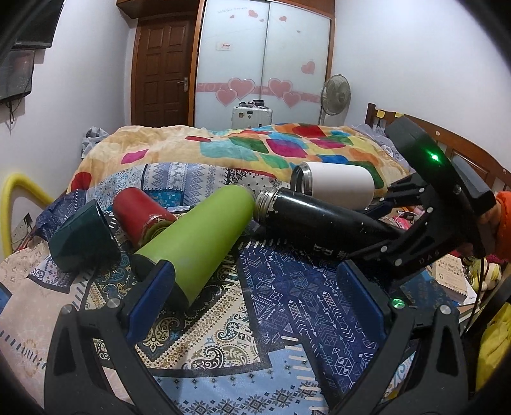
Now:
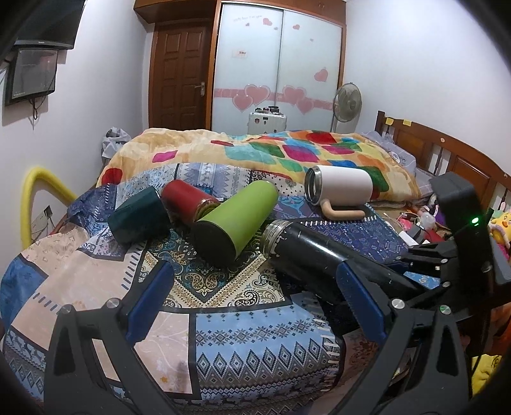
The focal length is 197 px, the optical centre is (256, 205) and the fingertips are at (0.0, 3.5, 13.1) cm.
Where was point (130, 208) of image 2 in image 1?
[68, 230]
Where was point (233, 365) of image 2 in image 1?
out of view
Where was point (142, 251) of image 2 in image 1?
[88, 282]
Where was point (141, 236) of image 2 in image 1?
[86, 262]
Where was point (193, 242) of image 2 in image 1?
[137, 278]
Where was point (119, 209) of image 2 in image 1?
[59, 231]
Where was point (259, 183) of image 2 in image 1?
[232, 189]
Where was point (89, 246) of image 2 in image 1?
[38, 273]
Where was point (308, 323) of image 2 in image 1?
[292, 393]
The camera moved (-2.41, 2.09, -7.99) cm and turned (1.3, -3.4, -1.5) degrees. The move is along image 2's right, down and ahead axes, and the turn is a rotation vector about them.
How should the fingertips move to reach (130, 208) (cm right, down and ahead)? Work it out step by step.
In image 1: (68, 230)
Lens distortion: too large to triangulate
Estimated depth ≈ 23.0 cm
Right of the camera ≈ -17.3 cm
Down from the camera ≈ 0.4 cm
From the fingertips = (right, down, depth) − fingertips = (-17.3, 0.4, 23.0) − (0.0, 3.5, 13.1) = (-17.3, -3.1, 9.9) cm
Between the fingers? no
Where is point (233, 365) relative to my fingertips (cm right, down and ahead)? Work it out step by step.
In image 1: out of view, so can't triangulate
Estimated depth ≈ 12.6 cm
Right of the camera ≈ -1.9 cm
Down from the camera ≈ 13.6 cm
From the fingertips = (right, down, depth) − fingertips = (-1.9, 13.6, 12.6) − (0.0, 3.5, 13.1) = (-1.9, 10.1, -0.5) cm
Between the fingers? no
